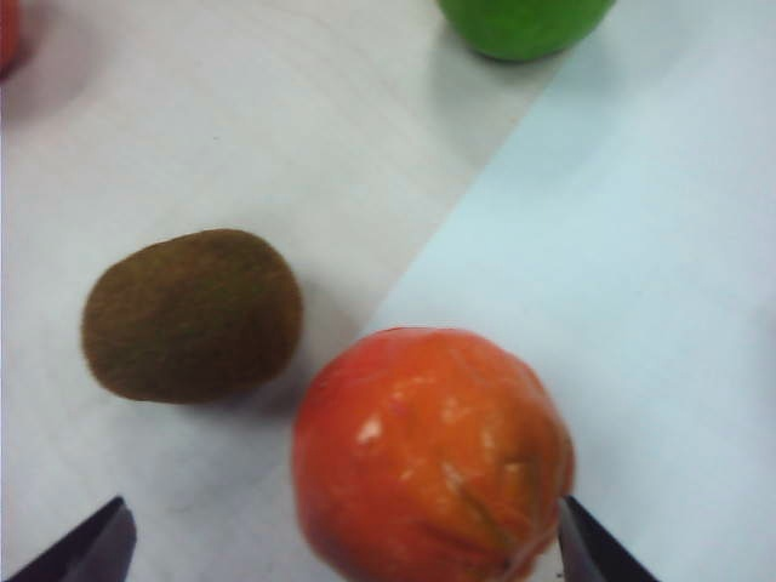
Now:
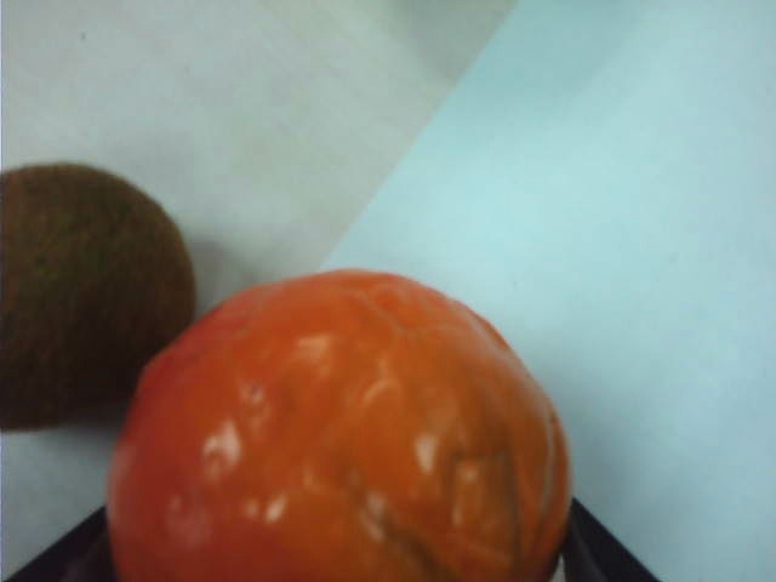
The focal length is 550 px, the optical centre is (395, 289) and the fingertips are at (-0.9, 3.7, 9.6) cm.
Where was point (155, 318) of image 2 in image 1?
[285, 330]
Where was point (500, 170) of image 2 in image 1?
[513, 230]
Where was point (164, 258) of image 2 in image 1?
[289, 291]
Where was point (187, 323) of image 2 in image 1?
[302, 334]
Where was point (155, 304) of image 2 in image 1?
[285, 321]
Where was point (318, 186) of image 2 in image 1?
[383, 242]
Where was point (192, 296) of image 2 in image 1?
[305, 316]
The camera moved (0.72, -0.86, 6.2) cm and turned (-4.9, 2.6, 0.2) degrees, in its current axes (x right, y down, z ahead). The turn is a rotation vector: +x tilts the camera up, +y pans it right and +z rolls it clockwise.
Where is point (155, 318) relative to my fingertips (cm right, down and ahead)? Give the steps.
Match in image 1: (285, 330)
Lens distortion: small
With the camera's turn undone = (285, 330) rotated by (4.9, -2.6, -0.2) degrees = (259, 283)
Disparity in x = 259 − 155 = 104 px
Pixels from centre = 259 − 395 = -136 px
Depth = (focal length × move right − pixels from centre × move ahead) / disparity = (550 × 0.72 − (-136) × 6.2) / 104 = (396 − (-843.2)) / 104 = 1239.2 / 104 = 11.9 cm
Right of the camera = (x − centre x) × depth / focal length = (155 − 395) × 11.9 / 550 = -5.2 cm
Down from the camera = (y − centre y) × depth / focal length = (318 − 289) × 11.9 / 550 = 0.6 cm
From the fingertips = (right, down, depth) − fingertips = (-5.2, 0.6, 11.9) − (-0.9, 3.7, 9.6) = (-4.3, -3.1, 2.3) cm
Would the fingertips close on that exact spot? no
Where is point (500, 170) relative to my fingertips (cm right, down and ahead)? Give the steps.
Match in image 1: (513, 230)
Lens distortion: small
With the camera's turn undone = (513, 230) rotated by (4.9, -2.6, -0.2) degrees = (488, 182)
Disparity in x = 488 − 500 = -12 px
Pixels from centre = 488 − 395 = 93 px
Depth = (focal length × move right − pixels from centre × move ahead) / disparity = (550 × 0.72 − 93 × 6.2) / (-12) = (396 − 576.6) / (-12) = -180.6 / (-12) = 15.0 cm
Right of the camera = (x − centre x) × depth / focal length = (500 − 395) × 15.0 / 550 = 2.9 cm
Down from the camera = (y − centre y) × depth / focal length = (170 − 289) × 15.0 / 550 = -3.2 cm
From the fingertips = (right, down, depth) − fingertips = (2.9, -3.2, 15.0) − (-0.9, 3.7, 9.6) = (3.8, -6.9, 5.4) cm
Would the fingertips close on that exact spot? no
